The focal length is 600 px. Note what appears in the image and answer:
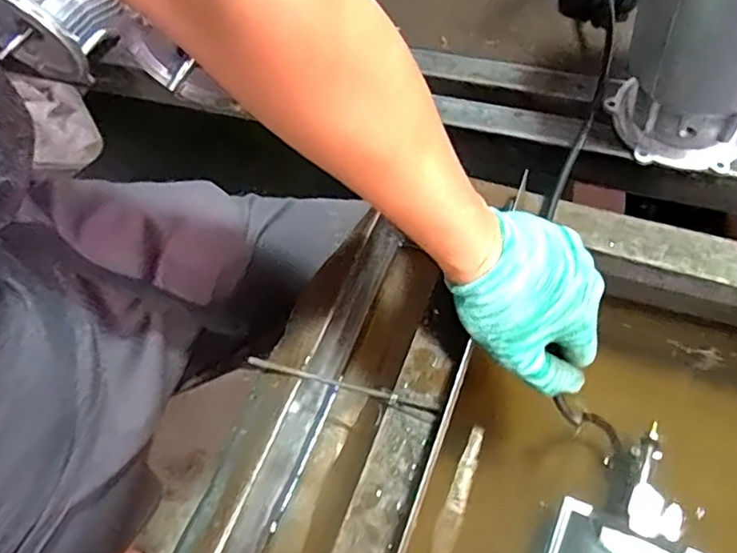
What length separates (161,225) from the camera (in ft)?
1.784

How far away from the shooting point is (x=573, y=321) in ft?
1.245

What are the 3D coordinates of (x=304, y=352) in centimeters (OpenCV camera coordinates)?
(-4.7, 5.8, 48.9)

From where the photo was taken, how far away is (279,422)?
46.2 centimetres

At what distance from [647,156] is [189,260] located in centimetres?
40.7

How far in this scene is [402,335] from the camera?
2.000 feet

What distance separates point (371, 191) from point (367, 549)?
0.780 feet

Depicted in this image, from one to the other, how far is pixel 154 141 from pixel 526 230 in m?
1.077

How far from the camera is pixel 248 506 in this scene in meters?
0.452

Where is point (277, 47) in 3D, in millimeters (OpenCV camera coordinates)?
(-38, -97, 251)

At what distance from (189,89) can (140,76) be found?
0.106m

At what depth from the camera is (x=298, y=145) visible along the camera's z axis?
12.46 inches

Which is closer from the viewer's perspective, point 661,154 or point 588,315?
point 588,315

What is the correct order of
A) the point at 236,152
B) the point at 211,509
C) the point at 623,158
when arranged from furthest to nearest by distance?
the point at 236,152 > the point at 623,158 > the point at 211,509

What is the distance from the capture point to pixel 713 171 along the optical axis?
1.560ft

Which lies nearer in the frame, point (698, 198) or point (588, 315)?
point (588, 315)

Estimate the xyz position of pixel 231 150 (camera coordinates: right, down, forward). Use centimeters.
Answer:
(-28.1, -27.0, 128.8)

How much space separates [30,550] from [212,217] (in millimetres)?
275

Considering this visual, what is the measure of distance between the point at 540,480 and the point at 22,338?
42.9 centimetres

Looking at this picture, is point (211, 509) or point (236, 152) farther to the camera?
point (236, 152)

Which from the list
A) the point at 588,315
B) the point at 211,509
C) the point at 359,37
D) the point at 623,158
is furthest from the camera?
the point at 623,158

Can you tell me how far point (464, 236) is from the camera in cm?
35.9

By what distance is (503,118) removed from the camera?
1.815ft
